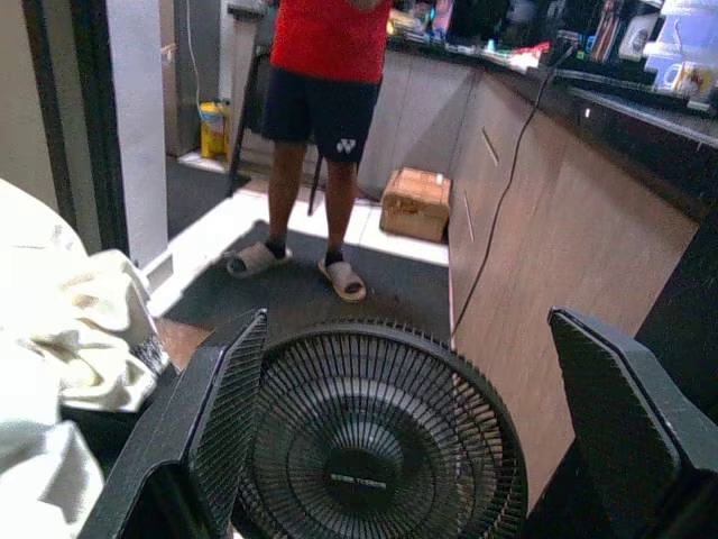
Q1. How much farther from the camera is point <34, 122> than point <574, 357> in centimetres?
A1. ~90.0cm

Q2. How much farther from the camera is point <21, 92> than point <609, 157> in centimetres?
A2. ~36.4cm

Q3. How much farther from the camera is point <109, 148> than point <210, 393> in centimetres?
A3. ~104.3cm

